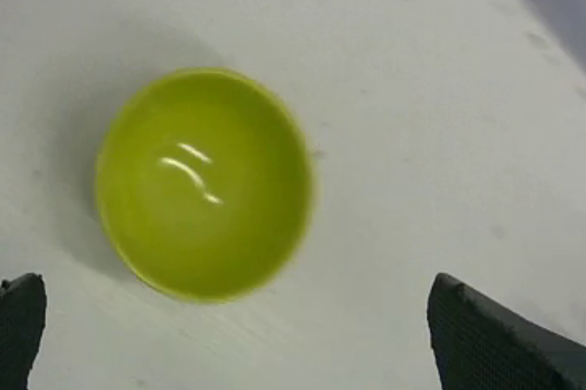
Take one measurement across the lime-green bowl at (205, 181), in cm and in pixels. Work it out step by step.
Actual size ≈ 10.9 cm
Edges: (126, 262), (283, 106)
Apparent size = sqrt((283 - 126)^2 + (262 - 106)^2) = 221 px
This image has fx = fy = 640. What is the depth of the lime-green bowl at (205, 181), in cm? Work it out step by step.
Distance from the camera = focal length * actual size / apparent size = 640 * 10.9 / 221 = 31.6 cm
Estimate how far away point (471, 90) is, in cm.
45.8
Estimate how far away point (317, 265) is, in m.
0.396
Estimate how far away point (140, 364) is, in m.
0.344
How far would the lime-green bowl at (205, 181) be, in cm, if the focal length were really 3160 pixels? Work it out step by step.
Distance from the camera = focal length * actual size / apparent size = 3160 * 10.9 / 221 = 155.9 cm
